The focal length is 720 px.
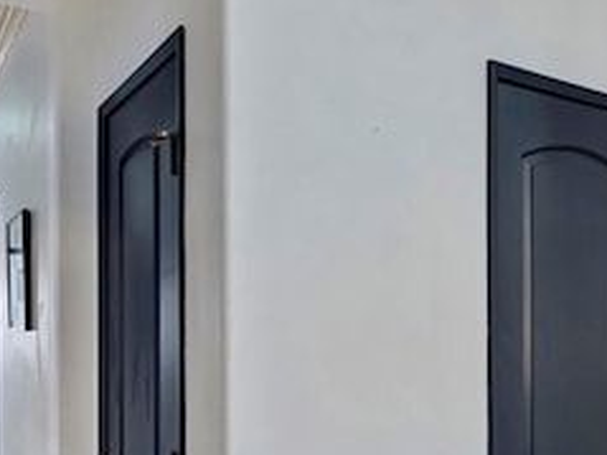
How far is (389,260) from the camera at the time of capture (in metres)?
1.77

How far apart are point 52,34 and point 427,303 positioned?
161cm

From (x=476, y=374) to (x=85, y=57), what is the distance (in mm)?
1660

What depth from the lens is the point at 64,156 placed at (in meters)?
2.54

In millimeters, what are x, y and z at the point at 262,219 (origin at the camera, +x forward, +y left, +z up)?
(1589, 92, 9)

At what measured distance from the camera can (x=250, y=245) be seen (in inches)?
61.5

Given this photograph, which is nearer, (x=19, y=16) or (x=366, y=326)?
(x=366, y=326)

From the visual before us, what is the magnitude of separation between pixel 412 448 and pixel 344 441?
0.71 ft

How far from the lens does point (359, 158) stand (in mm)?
1757

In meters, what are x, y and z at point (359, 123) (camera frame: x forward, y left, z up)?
(1.77, -0.13, 0.24)

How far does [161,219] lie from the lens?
1878 mm

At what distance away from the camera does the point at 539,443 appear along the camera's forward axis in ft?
6.63

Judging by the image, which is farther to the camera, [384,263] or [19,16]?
[19,16]

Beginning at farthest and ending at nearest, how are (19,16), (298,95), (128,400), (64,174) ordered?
(19,16) → (64,174) → (128,400) → (298,95)

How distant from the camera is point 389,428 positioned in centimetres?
171

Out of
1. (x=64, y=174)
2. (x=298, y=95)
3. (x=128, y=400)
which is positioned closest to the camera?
(x=298, y=95)

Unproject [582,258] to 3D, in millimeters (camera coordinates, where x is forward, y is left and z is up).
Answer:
(2217, -843, -105)

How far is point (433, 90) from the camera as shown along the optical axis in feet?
6.31

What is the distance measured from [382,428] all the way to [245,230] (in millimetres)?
591

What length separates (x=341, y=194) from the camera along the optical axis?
5.63 feet

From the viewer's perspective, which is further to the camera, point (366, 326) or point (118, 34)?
point (118, 34)

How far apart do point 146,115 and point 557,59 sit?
1213 millimetres

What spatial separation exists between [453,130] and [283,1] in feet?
1.86
